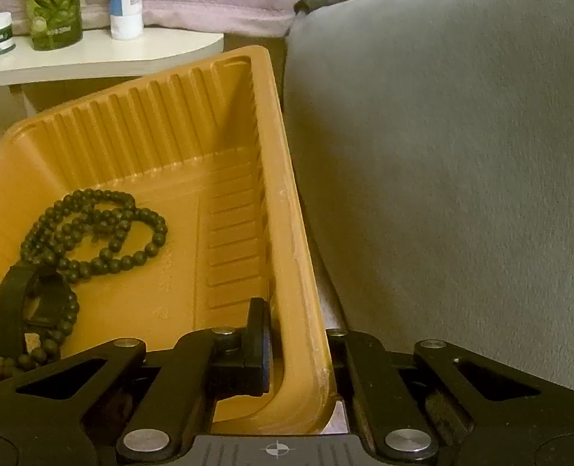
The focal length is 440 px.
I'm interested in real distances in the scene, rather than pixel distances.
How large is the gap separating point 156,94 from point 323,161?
0.428 feet

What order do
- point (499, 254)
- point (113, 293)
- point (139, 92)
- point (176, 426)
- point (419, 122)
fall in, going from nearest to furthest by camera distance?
point (176, 426), point (499, 254), point (419, 122), point (113, 293), point (139, 92)

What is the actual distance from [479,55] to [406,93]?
4.3cm

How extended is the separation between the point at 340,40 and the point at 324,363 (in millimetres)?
221

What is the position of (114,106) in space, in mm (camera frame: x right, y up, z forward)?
(-124, 89, 294)

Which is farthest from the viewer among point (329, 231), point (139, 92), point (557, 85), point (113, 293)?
point (139, 92)

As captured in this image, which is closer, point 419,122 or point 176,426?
point 176,426

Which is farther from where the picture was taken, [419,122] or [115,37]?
[115,37]

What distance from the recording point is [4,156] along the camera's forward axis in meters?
0.272

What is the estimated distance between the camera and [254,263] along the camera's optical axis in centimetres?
22.8

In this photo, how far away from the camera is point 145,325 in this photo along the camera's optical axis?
0.214 meters

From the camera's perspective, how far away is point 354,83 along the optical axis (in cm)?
23.5

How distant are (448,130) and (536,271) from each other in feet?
0.235

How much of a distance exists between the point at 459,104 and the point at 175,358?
0.518 feet

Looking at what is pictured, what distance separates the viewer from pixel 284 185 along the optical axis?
0.506 feet

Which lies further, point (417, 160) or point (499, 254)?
point (417, 160)

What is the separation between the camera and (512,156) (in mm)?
158

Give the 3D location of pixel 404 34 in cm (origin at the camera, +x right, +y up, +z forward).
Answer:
(6.1, 10.1, 20.9)

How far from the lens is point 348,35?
25.2 centimetres

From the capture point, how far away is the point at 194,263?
0.240 metres

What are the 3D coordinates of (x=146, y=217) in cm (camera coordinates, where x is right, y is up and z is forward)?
(-8.6, 0.9, 26.6)

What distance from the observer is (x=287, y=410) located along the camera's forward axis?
0.290 feet

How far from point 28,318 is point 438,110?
0.765 feet
